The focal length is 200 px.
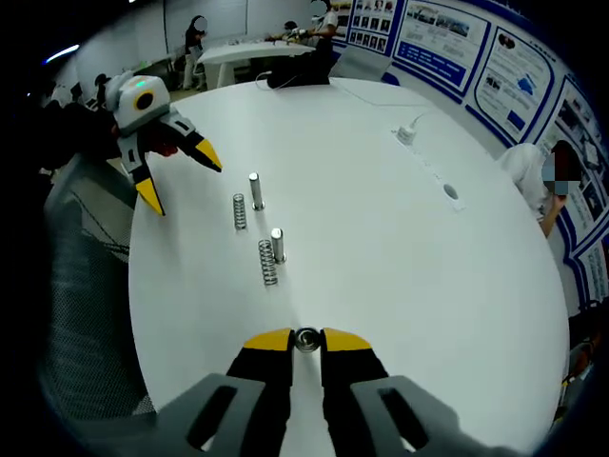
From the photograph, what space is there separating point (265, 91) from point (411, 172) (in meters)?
0.50

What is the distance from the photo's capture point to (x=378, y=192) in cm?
30.6

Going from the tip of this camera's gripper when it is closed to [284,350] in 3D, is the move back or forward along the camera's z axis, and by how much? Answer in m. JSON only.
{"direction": "back", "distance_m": 0.050}

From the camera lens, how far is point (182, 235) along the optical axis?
23.6cm

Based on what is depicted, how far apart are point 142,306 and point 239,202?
0.651 ft

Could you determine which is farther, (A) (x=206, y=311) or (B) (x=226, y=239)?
(B) (x=226, y=239)

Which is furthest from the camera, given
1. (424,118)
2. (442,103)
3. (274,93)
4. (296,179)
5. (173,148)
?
(442,103)

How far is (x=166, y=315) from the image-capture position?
180 mm

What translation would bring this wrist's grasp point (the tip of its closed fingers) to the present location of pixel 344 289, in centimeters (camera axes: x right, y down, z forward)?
(3.8, 0.1, 9.6)

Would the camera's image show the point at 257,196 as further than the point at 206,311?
Yes

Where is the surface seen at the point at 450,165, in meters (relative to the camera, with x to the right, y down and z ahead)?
(0.365, -0.179, 0.396)

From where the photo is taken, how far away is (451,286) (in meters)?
0.23

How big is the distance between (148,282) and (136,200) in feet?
0.56

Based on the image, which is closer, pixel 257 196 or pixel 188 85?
pixel 257 196

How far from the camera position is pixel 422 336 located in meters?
0.20

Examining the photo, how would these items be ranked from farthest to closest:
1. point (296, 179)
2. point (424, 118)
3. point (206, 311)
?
point (424, 118) > point (296, 179) > point (206, 311)

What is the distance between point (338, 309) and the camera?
20.9 centimetres

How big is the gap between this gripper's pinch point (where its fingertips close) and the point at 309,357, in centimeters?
8.4

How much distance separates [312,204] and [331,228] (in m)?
0.05

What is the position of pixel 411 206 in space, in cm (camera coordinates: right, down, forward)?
(17.2, -4.8, 30.0)

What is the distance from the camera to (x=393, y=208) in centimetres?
29.1

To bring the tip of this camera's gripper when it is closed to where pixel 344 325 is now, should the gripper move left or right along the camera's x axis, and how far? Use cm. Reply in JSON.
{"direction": "right", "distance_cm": 3.6}

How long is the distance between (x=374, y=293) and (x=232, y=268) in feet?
0.56

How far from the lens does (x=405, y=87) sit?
177.6 centimetres

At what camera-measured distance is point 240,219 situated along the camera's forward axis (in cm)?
25.2

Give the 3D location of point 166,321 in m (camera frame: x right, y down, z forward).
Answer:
(-0.166, 0.101, 0.177)

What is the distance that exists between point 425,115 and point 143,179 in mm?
843
